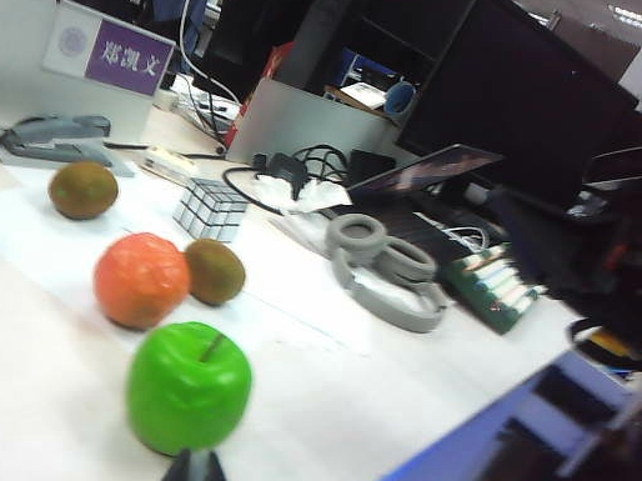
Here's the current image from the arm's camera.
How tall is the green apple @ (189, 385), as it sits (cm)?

7.0

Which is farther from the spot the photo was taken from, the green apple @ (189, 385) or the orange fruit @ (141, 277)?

orange fruit

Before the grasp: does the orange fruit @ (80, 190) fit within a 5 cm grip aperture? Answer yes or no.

no

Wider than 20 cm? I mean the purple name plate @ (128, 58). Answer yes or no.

no

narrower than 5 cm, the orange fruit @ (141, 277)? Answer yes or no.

no

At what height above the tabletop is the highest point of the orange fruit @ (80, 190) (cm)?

4.8

